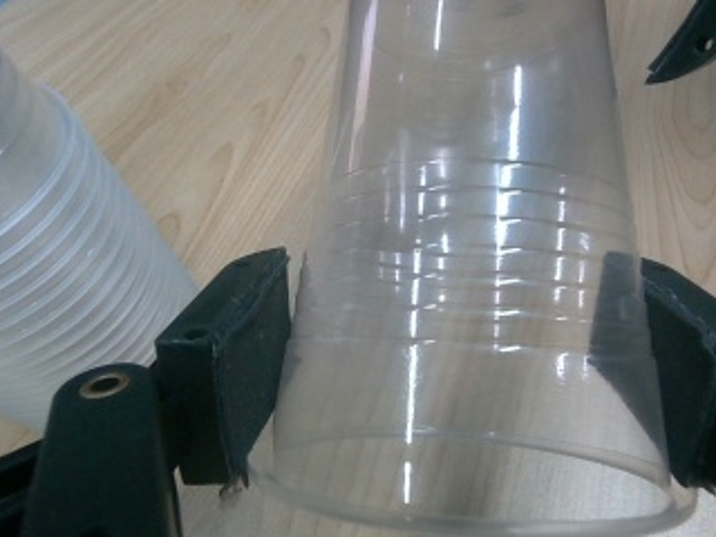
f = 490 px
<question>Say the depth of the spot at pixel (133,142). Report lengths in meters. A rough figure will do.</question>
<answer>0.27 m</answer>
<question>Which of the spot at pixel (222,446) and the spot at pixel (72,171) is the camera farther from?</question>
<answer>The spot at pixel (72,171)</answer>
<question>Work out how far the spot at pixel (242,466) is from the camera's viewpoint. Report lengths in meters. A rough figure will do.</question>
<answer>0.08 m</answer>
